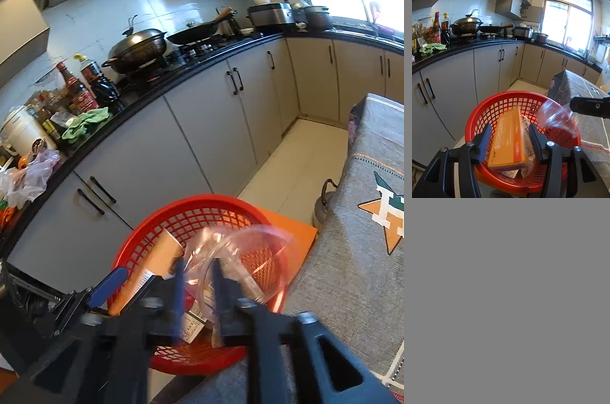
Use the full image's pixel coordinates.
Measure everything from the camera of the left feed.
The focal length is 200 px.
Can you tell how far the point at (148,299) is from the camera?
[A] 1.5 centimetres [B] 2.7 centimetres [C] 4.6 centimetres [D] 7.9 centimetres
[D]
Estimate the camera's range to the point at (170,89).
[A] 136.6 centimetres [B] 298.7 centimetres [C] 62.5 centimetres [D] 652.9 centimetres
[C]
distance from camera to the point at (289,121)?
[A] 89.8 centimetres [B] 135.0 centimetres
[B]
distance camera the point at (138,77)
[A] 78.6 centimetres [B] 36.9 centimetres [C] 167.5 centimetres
[A]
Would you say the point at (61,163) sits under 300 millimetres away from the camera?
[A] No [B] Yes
[A]
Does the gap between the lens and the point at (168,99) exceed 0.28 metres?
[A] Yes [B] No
[A]
